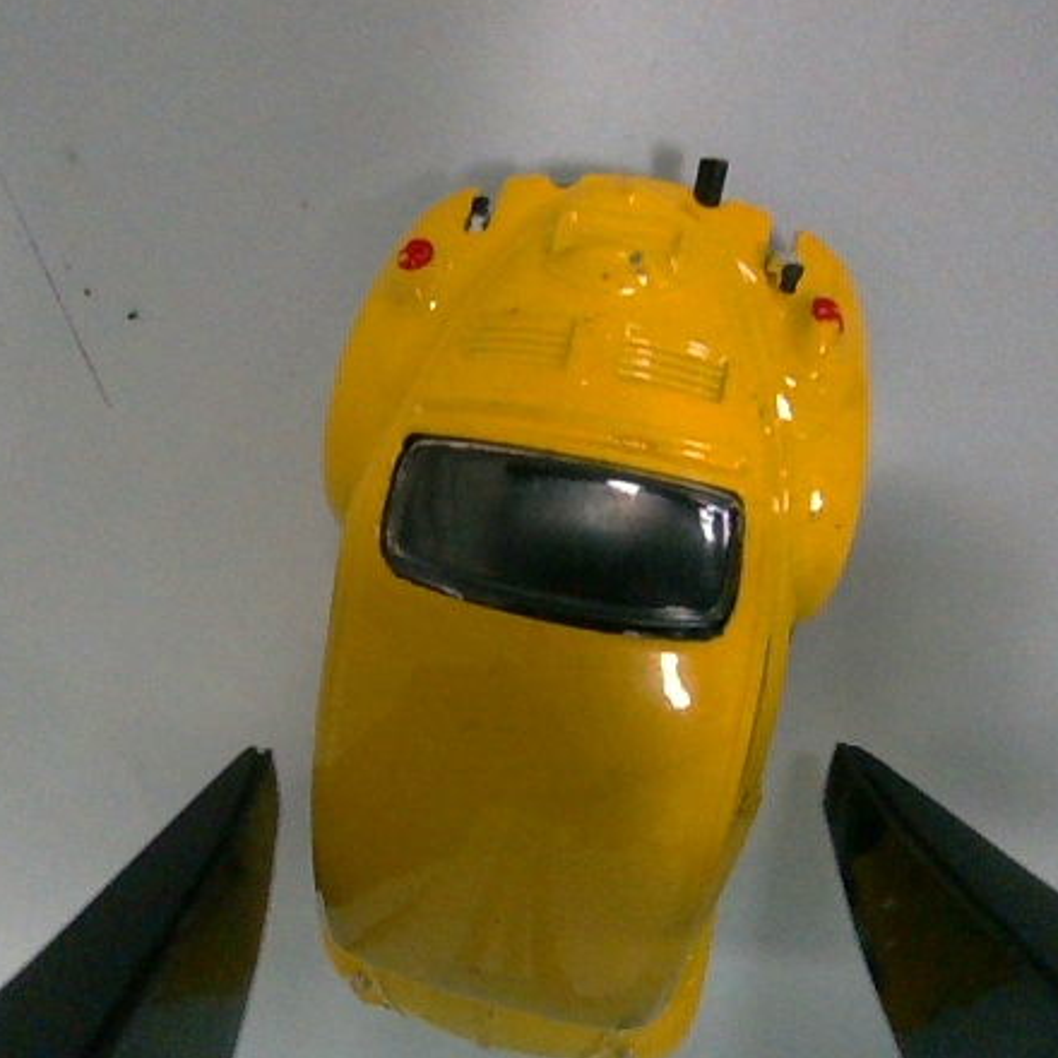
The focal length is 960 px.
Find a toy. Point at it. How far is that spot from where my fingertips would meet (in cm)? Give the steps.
Where the fingertips would meet: pixel (532, 754), depth ≈ 10.2 cm
Toy: pixel (571, 681), depth ≈ 7.2 cm
Ahead = object depth - fingertip depth = 7.2 - 10.2 = -3.0 cm
Right of the fingertips ≈ 0.0 cm
Down from the fingertips ≈ -1.2 cm
Distance = √(ahead² + right² + down²) = √((-3.0)² + 0.0² + (-1.2)²) = 3.2 cm
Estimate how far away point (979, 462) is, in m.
0.093
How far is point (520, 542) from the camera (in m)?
0.072
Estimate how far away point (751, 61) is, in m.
0.080
